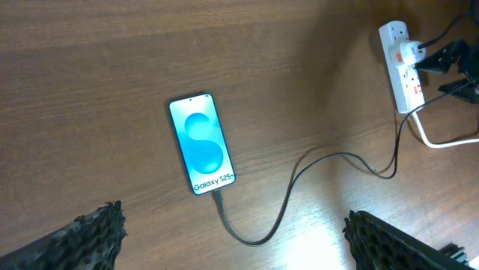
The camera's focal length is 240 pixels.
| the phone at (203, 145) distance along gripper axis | 28 centimeters |
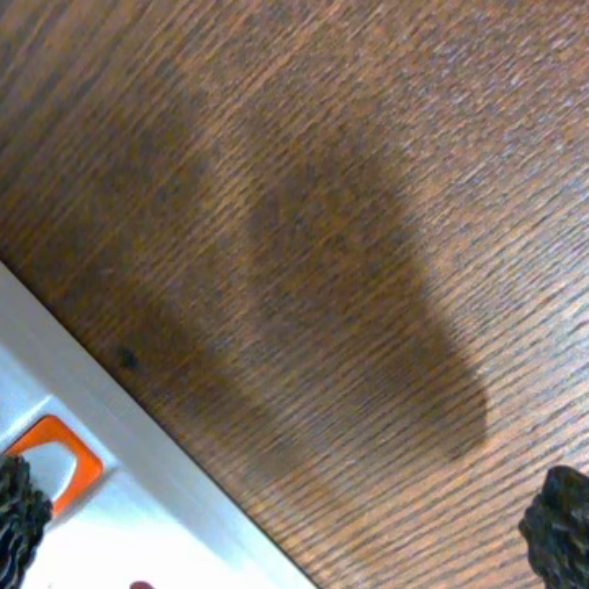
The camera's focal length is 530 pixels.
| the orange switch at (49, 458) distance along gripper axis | 1 centimeter |
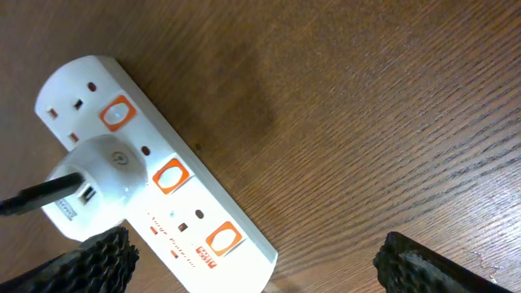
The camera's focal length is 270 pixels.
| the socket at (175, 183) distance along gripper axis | 8 centimeters |
